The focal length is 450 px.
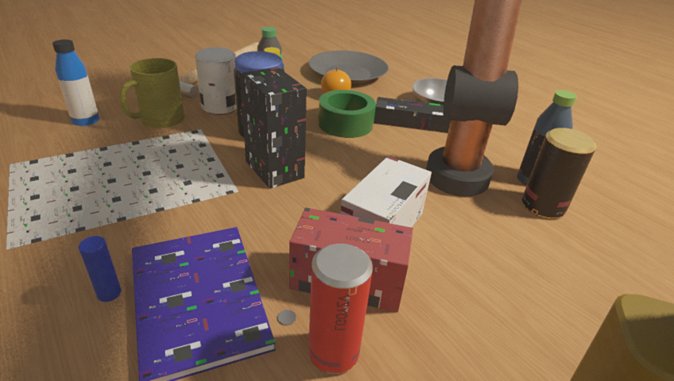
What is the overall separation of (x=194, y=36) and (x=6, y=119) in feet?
1.819

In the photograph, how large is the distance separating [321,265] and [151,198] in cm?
37.7

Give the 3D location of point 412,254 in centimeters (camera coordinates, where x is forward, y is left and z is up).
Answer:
(59.7, -9.9, -8.4)

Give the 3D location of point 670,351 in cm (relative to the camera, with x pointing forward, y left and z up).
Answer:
(17.7, -13.0, -6.3)

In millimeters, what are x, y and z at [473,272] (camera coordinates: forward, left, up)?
(577, -174, -105)

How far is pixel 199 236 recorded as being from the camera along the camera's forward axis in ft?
1.906

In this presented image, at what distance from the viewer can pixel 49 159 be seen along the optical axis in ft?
2.364

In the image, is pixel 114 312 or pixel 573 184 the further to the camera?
pixel 573 184

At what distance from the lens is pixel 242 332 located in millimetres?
470

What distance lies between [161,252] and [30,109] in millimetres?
520

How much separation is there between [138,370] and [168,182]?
328 millimetres

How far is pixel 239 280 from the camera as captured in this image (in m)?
0.526

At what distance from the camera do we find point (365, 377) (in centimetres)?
45.1

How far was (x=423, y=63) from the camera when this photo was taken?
1.177 m

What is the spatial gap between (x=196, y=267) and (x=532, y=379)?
0.388m

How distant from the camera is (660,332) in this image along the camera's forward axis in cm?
18.5

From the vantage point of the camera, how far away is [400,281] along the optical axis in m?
0.489

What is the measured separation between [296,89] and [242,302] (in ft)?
0.974

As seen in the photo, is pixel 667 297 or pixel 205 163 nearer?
pixel 667 297

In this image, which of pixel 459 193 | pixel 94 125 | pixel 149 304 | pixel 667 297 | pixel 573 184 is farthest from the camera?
pixel 94 125

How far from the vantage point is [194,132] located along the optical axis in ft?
2.679

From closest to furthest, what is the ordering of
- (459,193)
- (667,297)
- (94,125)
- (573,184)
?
(667,297), (573,184), (459,193), (94,125)
